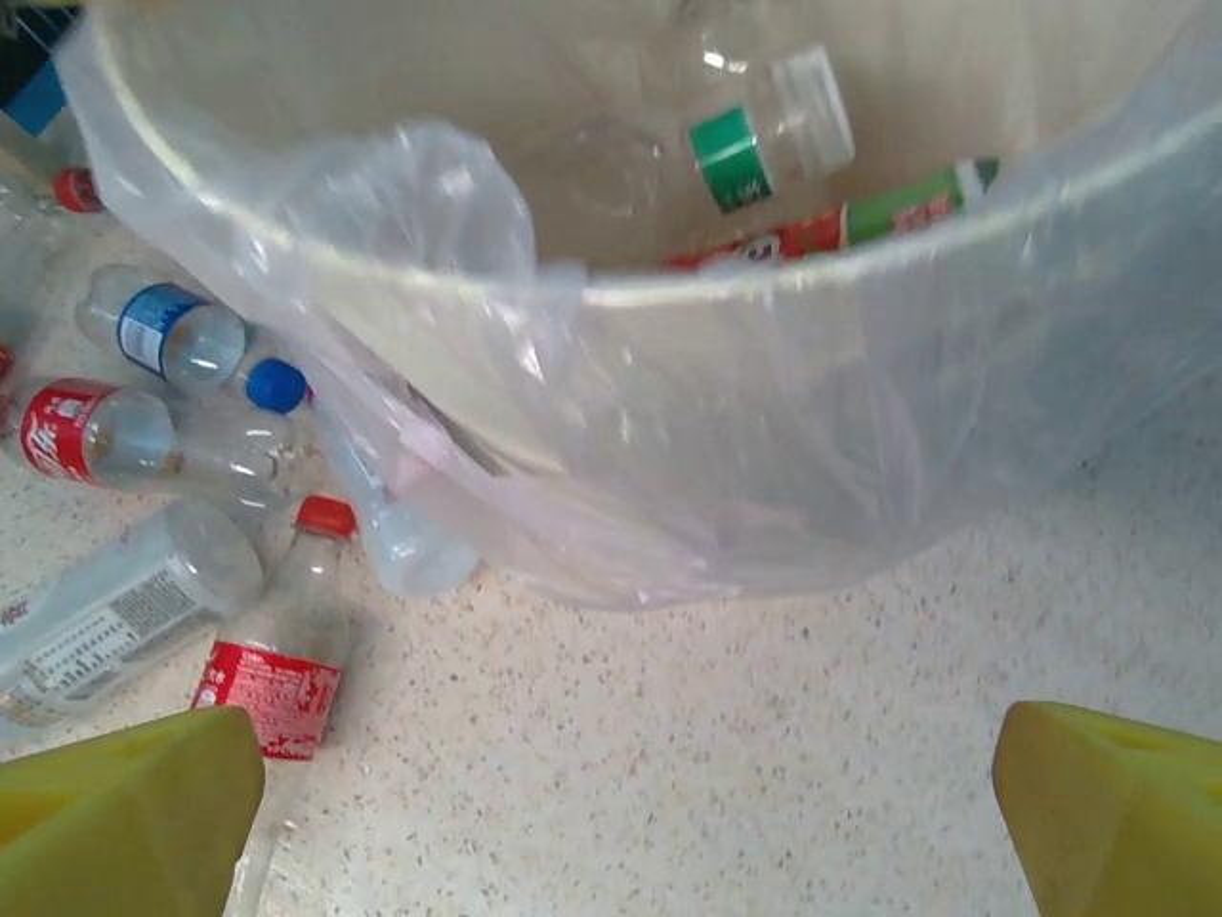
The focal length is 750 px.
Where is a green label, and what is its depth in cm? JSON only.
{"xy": [745, 153], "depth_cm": 25.3}
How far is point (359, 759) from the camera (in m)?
0.382
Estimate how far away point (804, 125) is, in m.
0.251
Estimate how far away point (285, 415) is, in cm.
42.9
